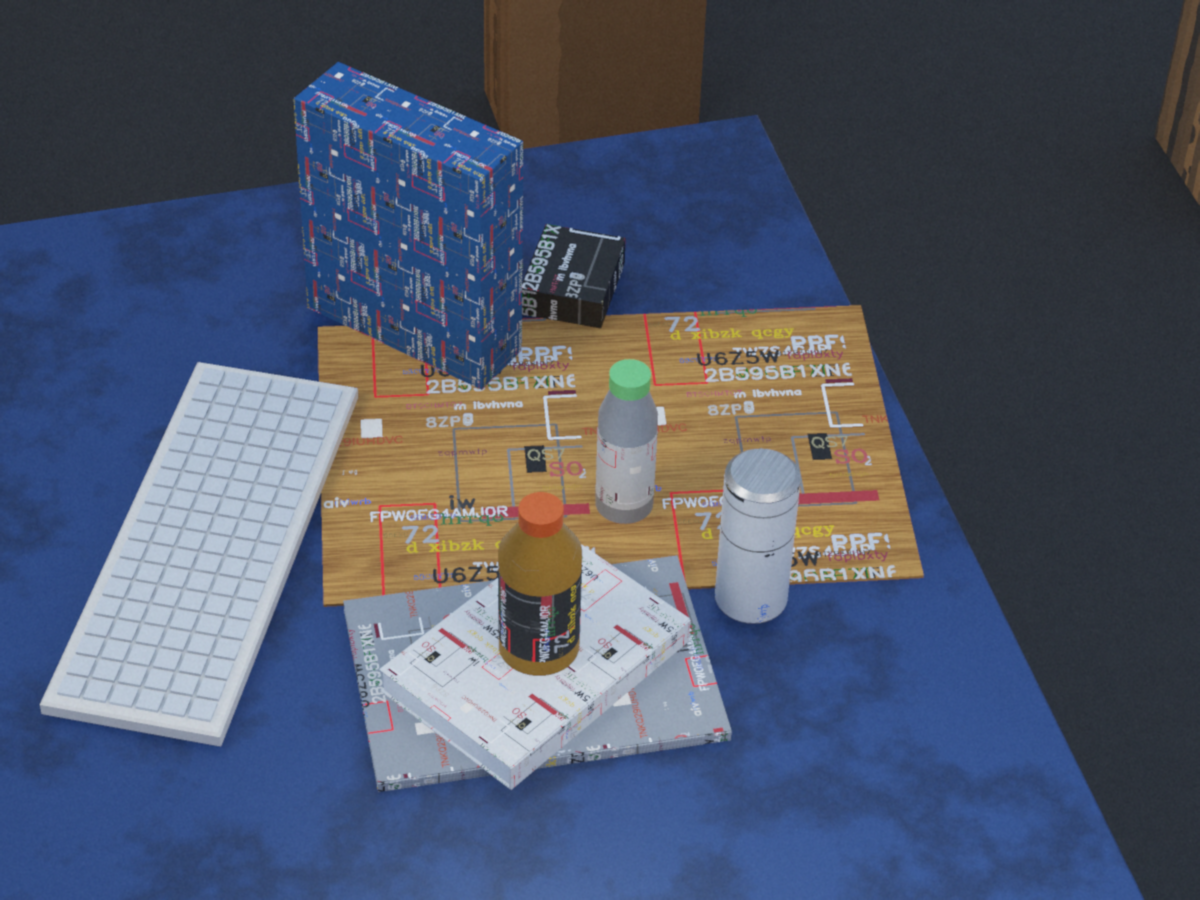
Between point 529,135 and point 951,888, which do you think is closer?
point 951,888

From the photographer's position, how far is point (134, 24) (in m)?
4.004

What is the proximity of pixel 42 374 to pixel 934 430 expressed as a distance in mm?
1558

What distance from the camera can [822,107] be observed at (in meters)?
3.905

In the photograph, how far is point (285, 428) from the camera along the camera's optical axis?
2077 millimetres

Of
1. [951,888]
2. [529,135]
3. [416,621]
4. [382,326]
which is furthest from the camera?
[529,135]

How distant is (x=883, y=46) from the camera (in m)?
4.013

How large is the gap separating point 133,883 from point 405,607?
0.956 feet

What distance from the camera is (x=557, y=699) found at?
6.142 ft

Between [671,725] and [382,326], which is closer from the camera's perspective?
[671,725]

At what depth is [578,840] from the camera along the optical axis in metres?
1.832

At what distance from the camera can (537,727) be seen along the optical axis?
72.99 inches

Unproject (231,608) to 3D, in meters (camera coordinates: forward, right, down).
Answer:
(1.949, -0.265, 0.114)

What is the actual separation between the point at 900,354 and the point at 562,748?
1.748m

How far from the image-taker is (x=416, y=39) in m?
3.996

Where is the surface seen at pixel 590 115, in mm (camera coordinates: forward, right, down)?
(3788, -13, -467)

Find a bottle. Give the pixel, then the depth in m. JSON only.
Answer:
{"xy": [626, 445], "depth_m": 1.980}

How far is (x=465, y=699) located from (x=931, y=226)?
1.990m
